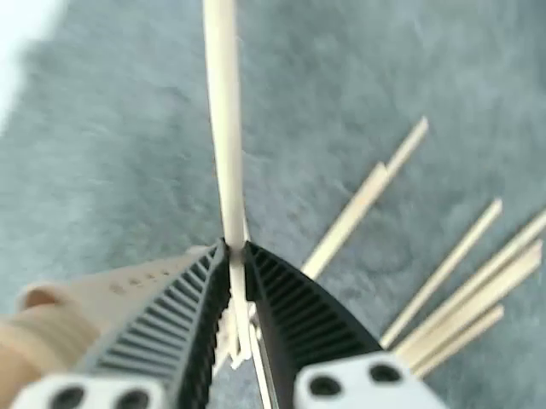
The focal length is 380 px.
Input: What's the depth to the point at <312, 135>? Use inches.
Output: 10.8 inches.
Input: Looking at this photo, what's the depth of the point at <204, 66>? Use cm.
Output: 29.8 centimeters.
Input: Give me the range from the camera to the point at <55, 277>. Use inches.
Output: 13.9 inches.
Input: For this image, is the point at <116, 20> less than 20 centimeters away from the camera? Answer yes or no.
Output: No.
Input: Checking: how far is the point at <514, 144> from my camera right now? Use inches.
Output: 9.4 inches.
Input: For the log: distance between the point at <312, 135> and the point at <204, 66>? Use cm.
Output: 10.3 centimeters.
